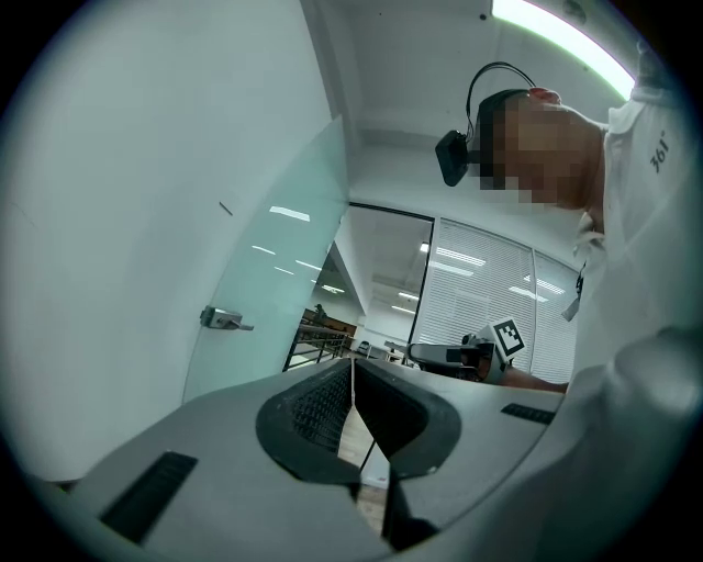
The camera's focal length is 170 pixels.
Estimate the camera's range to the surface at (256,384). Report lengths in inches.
2.8 inches from the camera.
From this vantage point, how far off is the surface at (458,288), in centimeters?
120.0 centimeters, roughly.
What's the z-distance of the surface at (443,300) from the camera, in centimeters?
117.6 centimeters from the camera.
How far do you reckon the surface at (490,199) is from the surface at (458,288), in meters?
Around 1.157 meters.
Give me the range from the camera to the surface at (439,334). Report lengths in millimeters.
1108 millimeters, roughly.
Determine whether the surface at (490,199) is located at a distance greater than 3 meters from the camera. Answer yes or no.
No
